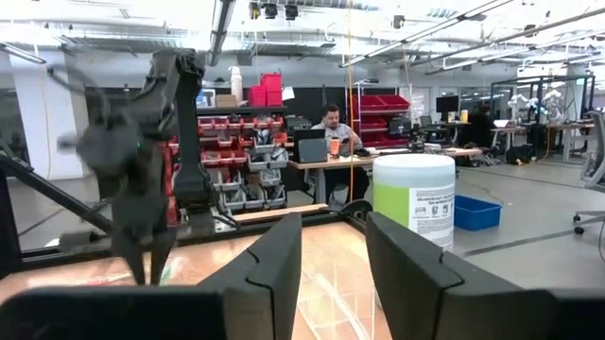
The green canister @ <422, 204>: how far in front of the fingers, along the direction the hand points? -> 23.9cm
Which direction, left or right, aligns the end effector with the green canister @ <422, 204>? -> right
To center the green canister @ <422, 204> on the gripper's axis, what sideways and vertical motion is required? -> right 13.3cm / down 11.3cm
